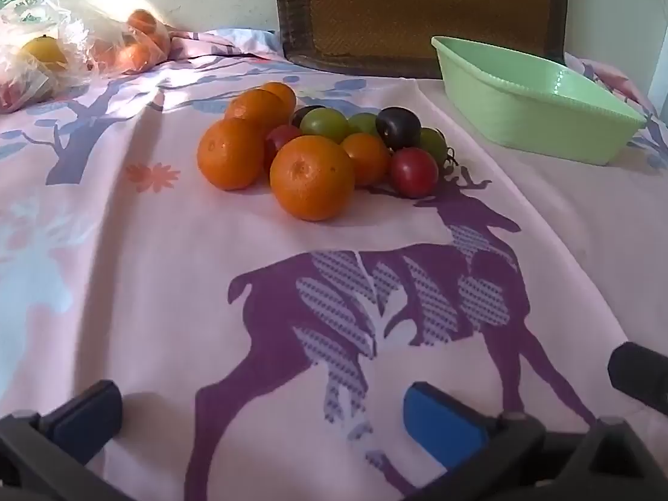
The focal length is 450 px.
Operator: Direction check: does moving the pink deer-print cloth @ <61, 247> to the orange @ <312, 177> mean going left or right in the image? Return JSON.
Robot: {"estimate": "right"}
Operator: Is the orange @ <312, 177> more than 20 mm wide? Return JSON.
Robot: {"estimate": true}
